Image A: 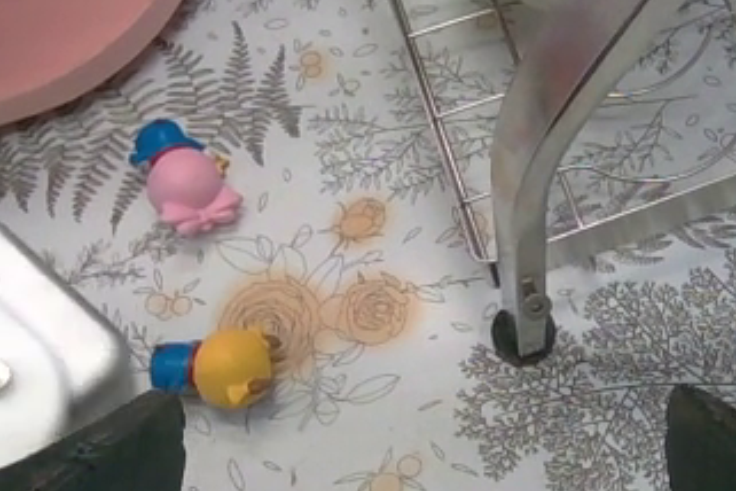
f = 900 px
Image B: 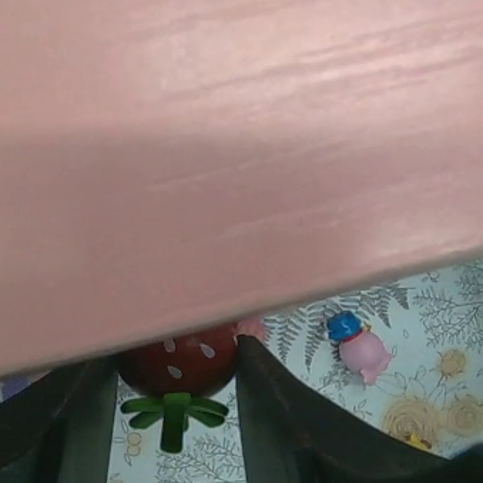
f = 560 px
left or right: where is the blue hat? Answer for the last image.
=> right
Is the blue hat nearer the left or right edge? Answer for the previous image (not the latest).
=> left
